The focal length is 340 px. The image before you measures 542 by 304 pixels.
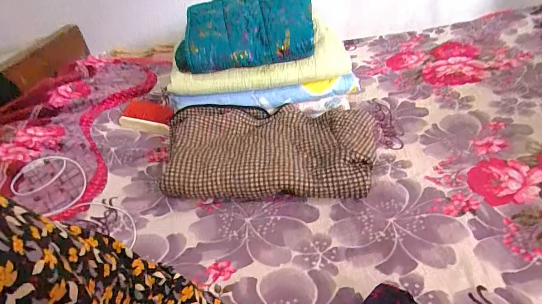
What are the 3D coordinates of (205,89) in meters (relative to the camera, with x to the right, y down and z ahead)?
(-0.170, -0.162, 0.875)

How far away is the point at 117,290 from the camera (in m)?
0.264

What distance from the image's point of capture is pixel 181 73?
2.765 ft

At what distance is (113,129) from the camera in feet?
3.247

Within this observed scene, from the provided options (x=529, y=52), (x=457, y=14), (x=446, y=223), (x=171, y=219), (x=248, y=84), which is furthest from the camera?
(x=457, y=14)

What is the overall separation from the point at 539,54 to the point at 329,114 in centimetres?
74.1

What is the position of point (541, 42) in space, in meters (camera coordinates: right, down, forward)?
(0.871, -0.353, 1.079)

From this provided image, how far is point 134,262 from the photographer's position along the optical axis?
289 mm

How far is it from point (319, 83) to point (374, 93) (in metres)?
0.218

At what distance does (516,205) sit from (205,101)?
722 mm

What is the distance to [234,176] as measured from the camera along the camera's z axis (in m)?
0.714

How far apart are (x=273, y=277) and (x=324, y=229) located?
135mm

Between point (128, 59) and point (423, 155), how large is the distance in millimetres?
1127

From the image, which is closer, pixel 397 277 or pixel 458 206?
pixel 397 277

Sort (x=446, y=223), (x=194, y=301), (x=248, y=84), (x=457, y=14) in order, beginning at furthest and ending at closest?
(x=457, y=14) → (x=248, y=84) → (x=446, y=223) → (x=194, y=301)

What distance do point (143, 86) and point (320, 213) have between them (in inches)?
34.40

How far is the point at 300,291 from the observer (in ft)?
1.815

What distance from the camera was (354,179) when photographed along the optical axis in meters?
0.657

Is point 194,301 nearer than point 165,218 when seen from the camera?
Yes

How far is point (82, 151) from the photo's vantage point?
35.32 inches

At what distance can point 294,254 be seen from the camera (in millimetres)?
613

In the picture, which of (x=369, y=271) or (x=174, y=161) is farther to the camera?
(x=174, y=161)

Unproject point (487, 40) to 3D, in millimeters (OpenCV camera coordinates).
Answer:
(744, -384, 1154)
